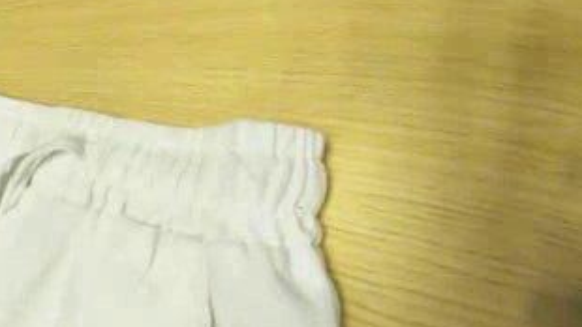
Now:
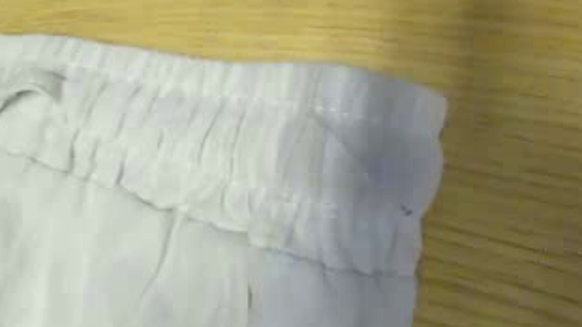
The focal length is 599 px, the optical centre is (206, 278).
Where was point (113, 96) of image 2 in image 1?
[121, 154]
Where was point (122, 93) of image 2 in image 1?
[127, 151]
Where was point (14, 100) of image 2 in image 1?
[49, 157]
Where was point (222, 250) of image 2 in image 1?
[180, 271]
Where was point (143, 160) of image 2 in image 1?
[136, 207]
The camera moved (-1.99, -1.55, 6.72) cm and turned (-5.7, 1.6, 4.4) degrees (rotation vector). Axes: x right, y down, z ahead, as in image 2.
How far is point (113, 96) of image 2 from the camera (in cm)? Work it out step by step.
Match in image 1: (121, 154)
Lens distortion: too large to triangulate
Estimated depth ≈ 17.1 cm
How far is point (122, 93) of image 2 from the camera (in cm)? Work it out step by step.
Match in image 1: (127, 151)
Lens distortion: too large to triangulate
Estimated depth ≈ 16.9 cm
